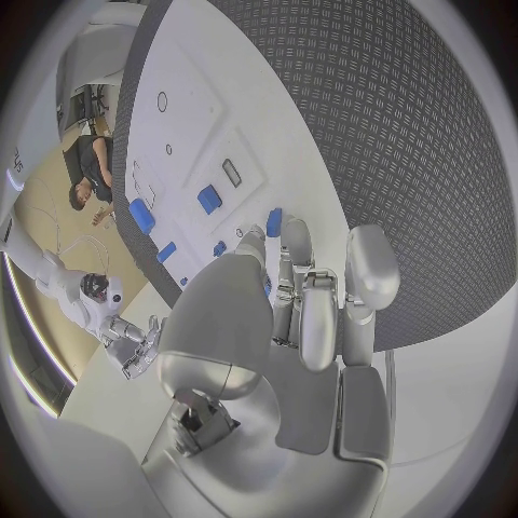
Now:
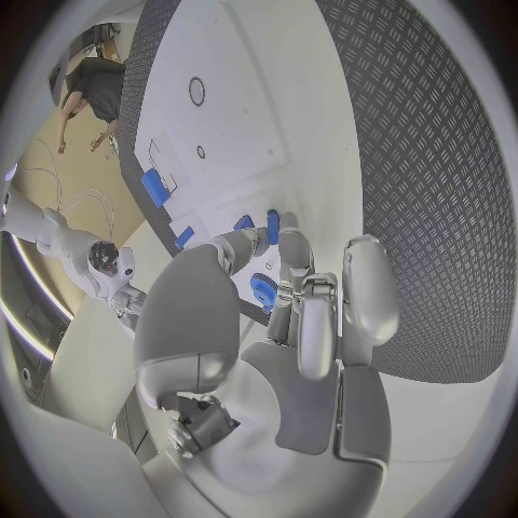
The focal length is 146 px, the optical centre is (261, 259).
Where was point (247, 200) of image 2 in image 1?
[207, 168]
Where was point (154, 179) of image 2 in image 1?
[139, 205]
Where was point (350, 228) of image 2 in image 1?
[297, 132]
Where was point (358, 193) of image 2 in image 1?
[288, 96]
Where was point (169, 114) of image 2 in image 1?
[146, 134]
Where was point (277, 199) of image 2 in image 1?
[228, 147]
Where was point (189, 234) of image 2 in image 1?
[171, 249]
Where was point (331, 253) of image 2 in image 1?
[293, 174]
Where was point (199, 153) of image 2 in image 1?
[167, 151]
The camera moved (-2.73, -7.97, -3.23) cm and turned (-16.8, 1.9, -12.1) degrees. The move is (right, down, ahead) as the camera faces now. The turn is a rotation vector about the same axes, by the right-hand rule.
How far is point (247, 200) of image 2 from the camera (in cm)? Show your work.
Match in image 1: (207, 168)
Lens distortion: too large to triangulate
Estimated depth ≈ 14.1 cm
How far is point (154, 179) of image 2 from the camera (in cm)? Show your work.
Match in image 1: (139, 205)
Lens distortion: too large to triangulate
Estimated depth ≈ 20.8 cm
